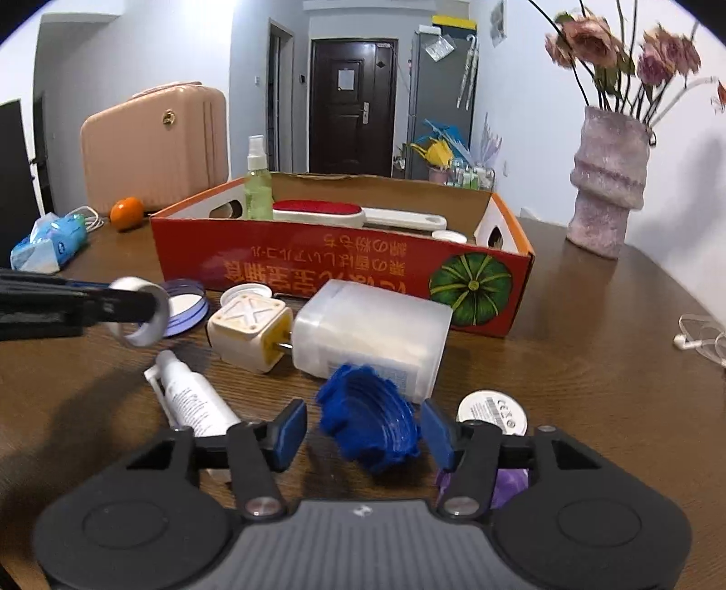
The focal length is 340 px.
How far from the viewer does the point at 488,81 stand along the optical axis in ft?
5.997

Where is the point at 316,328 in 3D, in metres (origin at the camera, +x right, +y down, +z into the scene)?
(-0.026, 0.000, 0.180)

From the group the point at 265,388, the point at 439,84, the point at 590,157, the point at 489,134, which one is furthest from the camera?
the point at 439,84

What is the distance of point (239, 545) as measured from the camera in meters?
0.044

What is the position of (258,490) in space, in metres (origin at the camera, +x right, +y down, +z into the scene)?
(-0.022, 0.033, 0.061)

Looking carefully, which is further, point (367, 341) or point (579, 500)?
point (367, 341)

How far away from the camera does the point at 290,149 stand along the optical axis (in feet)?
12.134

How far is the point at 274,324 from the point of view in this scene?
19.7 cm

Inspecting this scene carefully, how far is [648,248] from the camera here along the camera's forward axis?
1.662ft

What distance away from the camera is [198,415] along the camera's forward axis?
0.461ft

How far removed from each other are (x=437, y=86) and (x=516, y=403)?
117.50 inches

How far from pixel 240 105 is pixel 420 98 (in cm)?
154.3

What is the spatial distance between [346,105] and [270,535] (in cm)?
485.4

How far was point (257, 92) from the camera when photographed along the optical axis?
2.528 m

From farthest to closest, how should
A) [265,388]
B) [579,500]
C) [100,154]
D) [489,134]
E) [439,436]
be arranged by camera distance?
[489,134] → [100,154] → [265,388] → [439,436] → [579,500]

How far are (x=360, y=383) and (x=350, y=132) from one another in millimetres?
4735

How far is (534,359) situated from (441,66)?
296.8 centimetres

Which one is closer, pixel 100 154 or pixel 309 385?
pixel 309 385

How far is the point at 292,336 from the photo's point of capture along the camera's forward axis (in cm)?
18.4

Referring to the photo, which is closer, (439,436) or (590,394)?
(439,436)

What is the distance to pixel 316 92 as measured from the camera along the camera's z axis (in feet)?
12.299

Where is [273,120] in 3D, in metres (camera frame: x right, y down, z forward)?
(-1.009, -2.302, 3.124)

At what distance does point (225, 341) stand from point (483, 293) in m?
0.173
